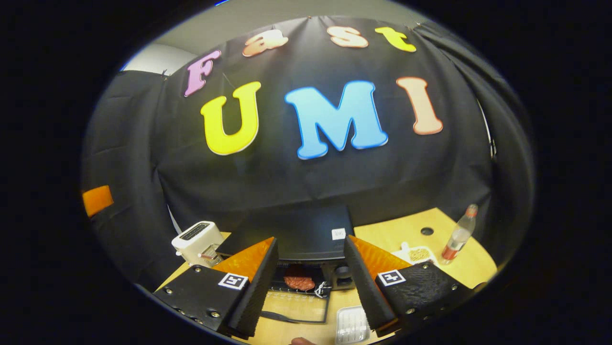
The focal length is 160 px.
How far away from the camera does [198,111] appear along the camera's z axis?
1.686ft

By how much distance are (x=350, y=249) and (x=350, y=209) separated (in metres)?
0.457

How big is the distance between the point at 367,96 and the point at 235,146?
1.745ft

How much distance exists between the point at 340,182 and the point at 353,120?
246 mm

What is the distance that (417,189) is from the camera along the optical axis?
496 mm

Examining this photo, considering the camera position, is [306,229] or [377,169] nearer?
[306,229]

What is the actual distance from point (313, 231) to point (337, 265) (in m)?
0.123

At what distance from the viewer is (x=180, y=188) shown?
23.78 inches

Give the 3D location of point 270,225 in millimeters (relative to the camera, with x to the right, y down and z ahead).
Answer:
(-105, 165, 418)

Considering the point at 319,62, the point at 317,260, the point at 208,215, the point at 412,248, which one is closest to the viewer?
the point at 317,260

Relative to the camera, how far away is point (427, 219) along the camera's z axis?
0.464 m

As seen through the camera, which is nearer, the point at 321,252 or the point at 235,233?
the point at 321,252

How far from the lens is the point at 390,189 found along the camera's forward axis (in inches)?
20.12

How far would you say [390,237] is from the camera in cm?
45.6

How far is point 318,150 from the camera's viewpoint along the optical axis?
512 mm

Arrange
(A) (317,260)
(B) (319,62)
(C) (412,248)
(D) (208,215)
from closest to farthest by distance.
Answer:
(A) (317,260), (C) (412,248), (B) (319,62), (D) (208,215)

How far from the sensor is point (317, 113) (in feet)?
1.575

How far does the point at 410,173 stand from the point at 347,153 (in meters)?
0.263

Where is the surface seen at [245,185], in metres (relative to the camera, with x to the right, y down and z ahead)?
(-0.246, 0.044, 0.576)

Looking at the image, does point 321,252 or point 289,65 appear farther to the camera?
point 289,65

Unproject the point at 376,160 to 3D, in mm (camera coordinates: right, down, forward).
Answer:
(242, -58, 492)

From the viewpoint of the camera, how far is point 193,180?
0.597 meters

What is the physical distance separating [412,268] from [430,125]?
2.014ft
